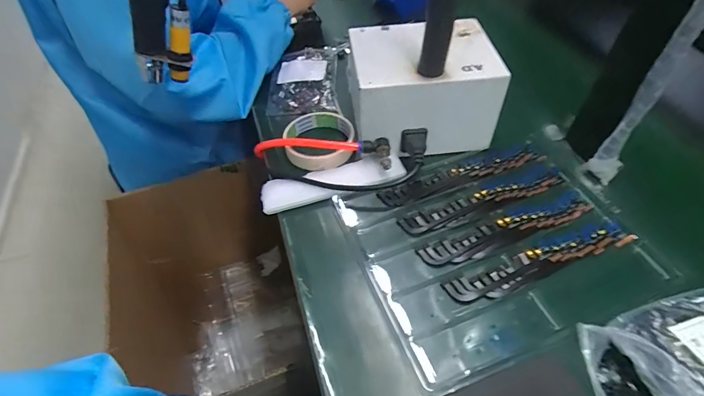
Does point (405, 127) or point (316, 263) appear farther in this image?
point (405, 127)

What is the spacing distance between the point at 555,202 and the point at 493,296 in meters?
0.14

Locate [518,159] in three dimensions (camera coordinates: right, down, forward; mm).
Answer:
(196, -46, 464)

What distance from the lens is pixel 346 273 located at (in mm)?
379

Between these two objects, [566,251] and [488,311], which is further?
[566,251]

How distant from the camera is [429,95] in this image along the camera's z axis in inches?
16.04

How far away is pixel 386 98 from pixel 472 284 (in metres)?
0.21

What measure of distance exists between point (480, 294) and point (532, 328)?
4.8cm

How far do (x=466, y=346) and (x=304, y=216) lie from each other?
210 millimetres

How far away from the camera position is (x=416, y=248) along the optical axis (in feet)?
1.27

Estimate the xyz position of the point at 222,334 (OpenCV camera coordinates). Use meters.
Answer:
(-0.263, 0.276, 0.792)

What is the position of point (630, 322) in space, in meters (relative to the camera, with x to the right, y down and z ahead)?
(0.234, 0.105, 0.329)

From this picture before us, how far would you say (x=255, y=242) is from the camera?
93.5 centimetres

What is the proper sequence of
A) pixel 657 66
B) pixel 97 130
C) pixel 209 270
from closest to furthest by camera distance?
pixel 657 66 → pixel 97 130 → pixel 209 270

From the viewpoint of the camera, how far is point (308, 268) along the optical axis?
388mm

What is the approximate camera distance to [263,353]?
0.78 meters

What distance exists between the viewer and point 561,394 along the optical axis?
282mm

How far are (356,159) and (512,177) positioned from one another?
17.9cm

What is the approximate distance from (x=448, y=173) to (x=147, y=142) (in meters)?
0.53

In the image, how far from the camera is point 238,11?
563 mm

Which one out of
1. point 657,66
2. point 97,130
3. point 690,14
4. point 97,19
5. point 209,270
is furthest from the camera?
point 209,270

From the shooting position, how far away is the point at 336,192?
0.43m

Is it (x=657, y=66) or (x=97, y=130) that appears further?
(x=97, y=130)
